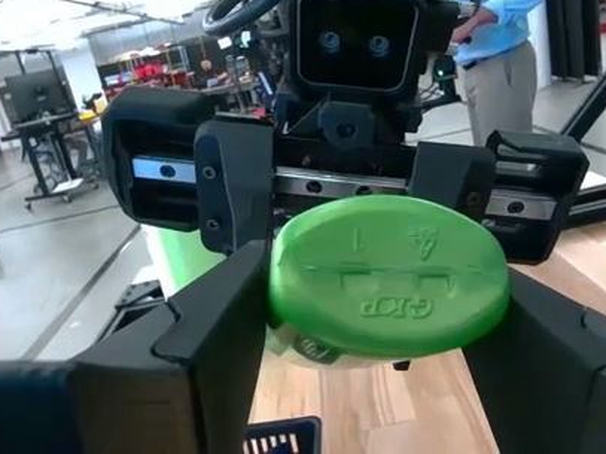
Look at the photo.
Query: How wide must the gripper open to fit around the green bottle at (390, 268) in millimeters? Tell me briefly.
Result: Roughly 28 mm.
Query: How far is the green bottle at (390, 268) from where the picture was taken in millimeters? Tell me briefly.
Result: Looks like 78 mm.
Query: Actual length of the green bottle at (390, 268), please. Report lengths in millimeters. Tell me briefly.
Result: around 40 mm
